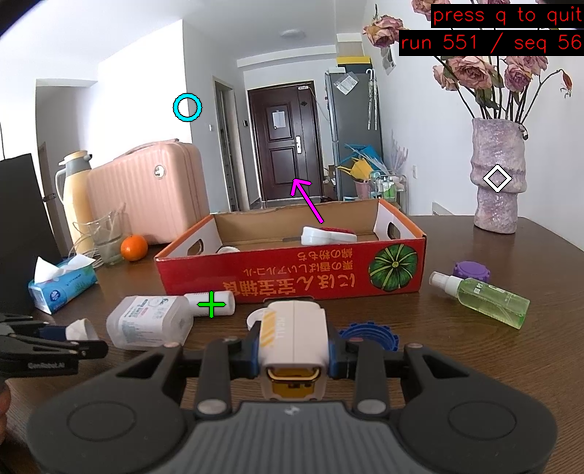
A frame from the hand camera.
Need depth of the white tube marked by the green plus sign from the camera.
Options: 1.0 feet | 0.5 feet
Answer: 1.0 feet
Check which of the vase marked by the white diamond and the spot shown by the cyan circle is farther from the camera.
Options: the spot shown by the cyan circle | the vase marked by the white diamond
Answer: the spot shown by the cyan circle
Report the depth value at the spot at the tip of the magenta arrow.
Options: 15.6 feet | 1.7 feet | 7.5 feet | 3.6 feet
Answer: 15.6 feet
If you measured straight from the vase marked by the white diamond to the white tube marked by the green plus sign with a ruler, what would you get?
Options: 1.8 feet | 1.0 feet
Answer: 1.8 feet
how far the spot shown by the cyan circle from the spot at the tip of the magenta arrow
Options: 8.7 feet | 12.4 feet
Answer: 8.7 feet
